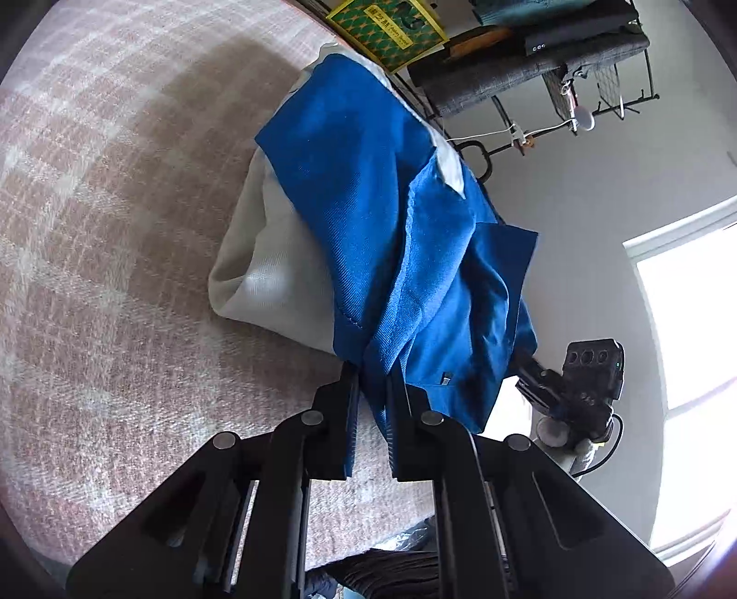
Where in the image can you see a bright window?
(691,368)

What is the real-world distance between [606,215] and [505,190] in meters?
0.63

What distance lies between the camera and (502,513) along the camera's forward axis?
0.157 feet

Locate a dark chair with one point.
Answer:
(529, 69)

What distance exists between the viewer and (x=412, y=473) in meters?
0.06

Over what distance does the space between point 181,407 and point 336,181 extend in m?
0.11

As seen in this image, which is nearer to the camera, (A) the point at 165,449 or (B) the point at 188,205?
(A) the point at 165,449

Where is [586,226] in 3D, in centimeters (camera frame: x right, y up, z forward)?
(106.6, 31.0, 107.1)

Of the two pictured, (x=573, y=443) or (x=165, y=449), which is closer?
(x=165, y=449)

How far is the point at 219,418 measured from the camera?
3.89 inches

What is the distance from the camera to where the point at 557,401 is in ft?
0.79

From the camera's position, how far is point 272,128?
11.4 cm

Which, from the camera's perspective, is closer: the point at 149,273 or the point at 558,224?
the point at 149,273

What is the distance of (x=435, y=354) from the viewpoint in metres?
0.15

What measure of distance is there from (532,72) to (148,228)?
1.02m

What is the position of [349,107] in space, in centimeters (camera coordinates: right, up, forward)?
(-1.2, 10.6, 14.0)

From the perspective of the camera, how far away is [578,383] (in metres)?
0.26

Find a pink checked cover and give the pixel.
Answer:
[115, 230]

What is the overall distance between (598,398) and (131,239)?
39.6 centimetres

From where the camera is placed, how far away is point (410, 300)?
11.6cm
